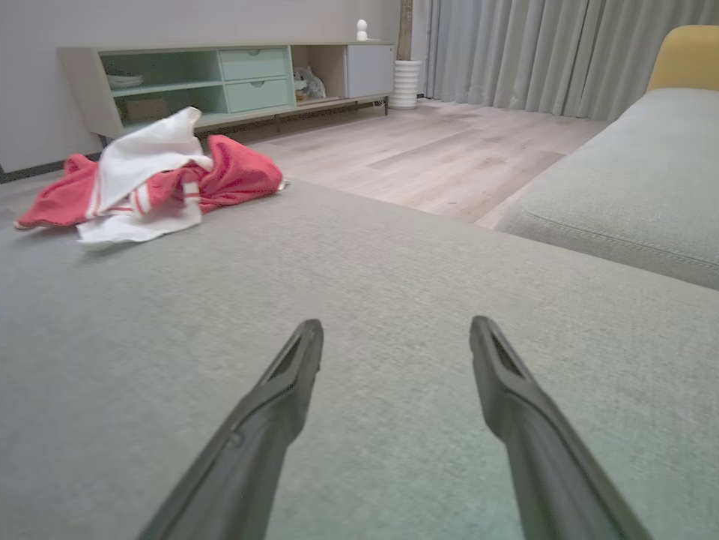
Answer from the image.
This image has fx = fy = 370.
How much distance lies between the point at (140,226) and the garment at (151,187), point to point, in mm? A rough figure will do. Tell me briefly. It comes to 40 millimeters.
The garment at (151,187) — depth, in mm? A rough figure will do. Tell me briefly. Looks like 371 millimeters.
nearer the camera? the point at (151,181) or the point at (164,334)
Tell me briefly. The point at (164,334), by the look of it.
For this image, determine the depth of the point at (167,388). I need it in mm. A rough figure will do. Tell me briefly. About 197 millimeters from the camera.
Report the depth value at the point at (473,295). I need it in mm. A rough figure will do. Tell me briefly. 247 millimeters.
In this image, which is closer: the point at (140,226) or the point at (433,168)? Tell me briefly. The point at (140,226).
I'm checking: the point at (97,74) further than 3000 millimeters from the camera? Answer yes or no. No.
